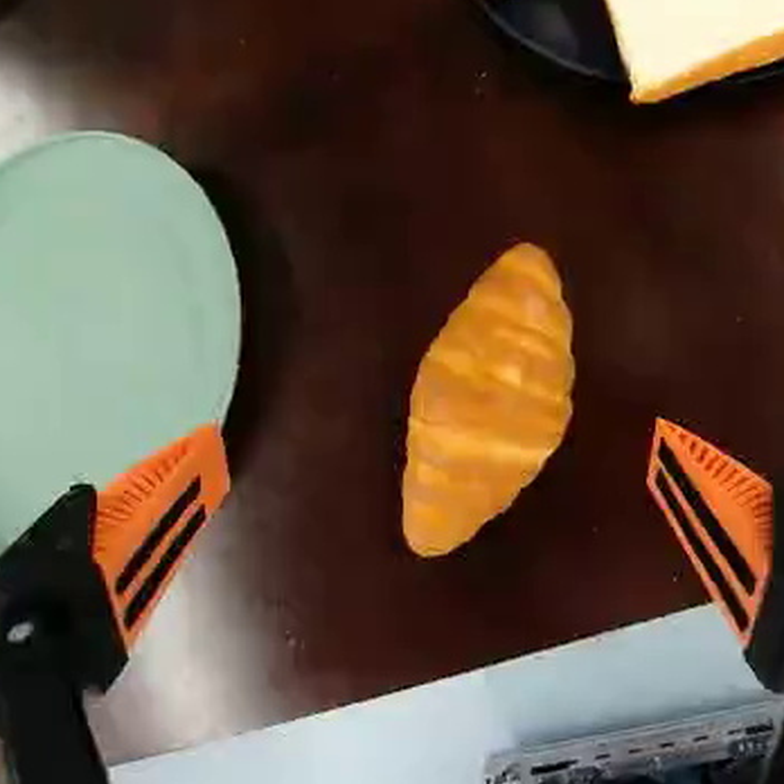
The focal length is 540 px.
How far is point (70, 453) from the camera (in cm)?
31.2
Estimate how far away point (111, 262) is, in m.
0.32
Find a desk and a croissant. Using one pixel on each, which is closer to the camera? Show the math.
Desk: pixel (368, 631), depth ~ 26.1 cm
Croissant: pixel (492, 399), depth ~ 21.4 cm
Compare the depths: 21.4 < 26.1
Closer to the camera: croissant
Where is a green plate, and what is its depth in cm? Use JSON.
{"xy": [73, 343], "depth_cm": 32.2}
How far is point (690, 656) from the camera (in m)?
0.82
